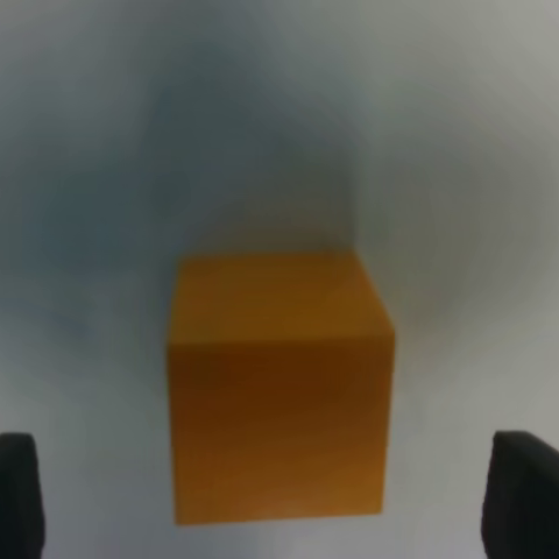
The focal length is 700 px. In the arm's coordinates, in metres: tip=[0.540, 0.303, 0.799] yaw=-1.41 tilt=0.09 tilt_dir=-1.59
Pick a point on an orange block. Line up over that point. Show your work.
Orange block: at (281, 340)
Where the gripper would land: (270, 450)
Gap right in the picture ≈ 0.002 m
Gap up in the picture ≈ 0.022 m
Picture right, in the arm's axes = (cos(yaw), sin(yaw)) = (cos(-1.41), sin(-1.41)) = (0.160, -0.987)
Picture up, in the arm's axes = (-sin(yaw), cos(yaw)) = (0.987, 0.160)
Move = gap right × picture right + gap up × picture up = 0.002 × (0.160, -0.987) + 0.022 × (0.987, 0.160) = (0.022, 0.002) m
Goal = tip + move = (0.540, 0.303) + (0.022, 0.002) = (0.562, 0.305) m
Distance to move = √(0.022² + 0.002²) = 0.022 m
Lined up to begin with (within 0.02 m)? 0.022 ≥ 0.02, so no
